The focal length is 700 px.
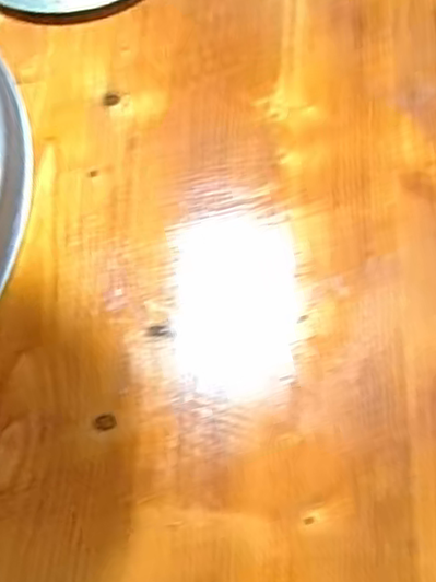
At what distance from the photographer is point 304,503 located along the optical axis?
0.47 metres

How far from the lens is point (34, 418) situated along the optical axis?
0.53 meters

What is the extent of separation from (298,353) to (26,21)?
399 millimetres

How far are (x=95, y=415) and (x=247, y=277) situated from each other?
0.506 feet

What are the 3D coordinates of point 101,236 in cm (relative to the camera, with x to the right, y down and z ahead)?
(-8.9, -3.9, 59.1)

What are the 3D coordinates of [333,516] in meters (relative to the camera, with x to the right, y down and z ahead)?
(0.080, 0.157, 0.470)

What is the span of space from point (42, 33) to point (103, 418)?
1.209 feet

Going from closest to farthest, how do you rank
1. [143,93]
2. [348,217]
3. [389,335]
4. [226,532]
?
[226,532] → [389,335] → [348,217] → [143,93]

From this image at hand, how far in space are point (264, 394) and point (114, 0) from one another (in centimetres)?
40.3

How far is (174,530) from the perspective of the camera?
0.47 metres

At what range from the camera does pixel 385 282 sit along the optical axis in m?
0.54

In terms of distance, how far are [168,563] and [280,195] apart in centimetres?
30.1

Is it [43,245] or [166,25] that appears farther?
[166,25]

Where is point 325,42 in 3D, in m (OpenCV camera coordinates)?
(0.099, -0.218, 0.663)

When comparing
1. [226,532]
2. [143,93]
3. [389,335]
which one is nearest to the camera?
[226,532]

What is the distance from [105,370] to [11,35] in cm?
33.4

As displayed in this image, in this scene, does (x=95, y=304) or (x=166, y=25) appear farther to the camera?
(x=166, y=25)

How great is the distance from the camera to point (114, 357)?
53.8 centimetres

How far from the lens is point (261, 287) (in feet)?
1.81

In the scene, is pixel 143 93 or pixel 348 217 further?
pixel 143 93

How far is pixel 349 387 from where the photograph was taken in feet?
1.66

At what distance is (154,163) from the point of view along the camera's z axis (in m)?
0.62

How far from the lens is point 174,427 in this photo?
0.51 m
